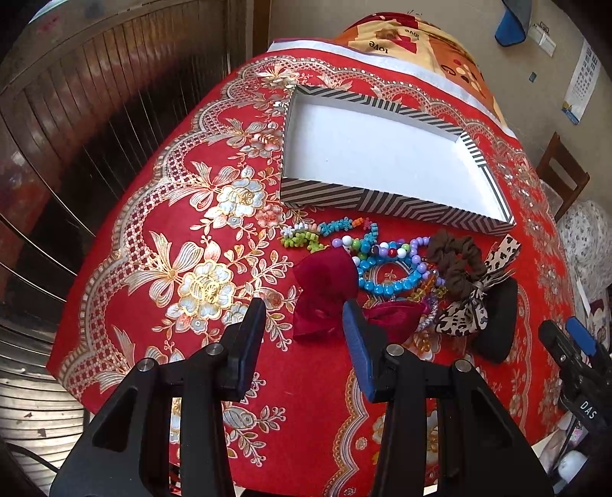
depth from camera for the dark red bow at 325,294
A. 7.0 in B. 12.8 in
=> A
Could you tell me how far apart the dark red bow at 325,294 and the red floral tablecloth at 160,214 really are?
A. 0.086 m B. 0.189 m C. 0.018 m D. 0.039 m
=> B
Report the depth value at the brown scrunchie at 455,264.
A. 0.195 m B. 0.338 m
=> A
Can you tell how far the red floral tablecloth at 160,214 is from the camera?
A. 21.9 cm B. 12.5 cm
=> A
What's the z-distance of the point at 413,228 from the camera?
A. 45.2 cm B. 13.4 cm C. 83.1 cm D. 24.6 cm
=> D
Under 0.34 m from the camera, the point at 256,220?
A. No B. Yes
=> B
